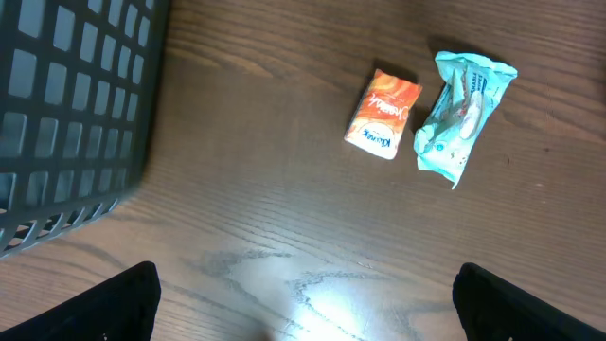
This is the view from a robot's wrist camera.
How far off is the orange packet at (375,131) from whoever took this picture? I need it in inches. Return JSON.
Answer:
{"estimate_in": 11}
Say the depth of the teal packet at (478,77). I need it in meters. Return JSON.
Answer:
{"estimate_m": 0.27}
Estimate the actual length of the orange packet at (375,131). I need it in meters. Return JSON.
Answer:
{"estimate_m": 0.07}
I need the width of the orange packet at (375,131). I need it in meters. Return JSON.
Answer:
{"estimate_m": 0.05}
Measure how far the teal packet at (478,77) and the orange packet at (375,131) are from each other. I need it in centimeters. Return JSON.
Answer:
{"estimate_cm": 10}
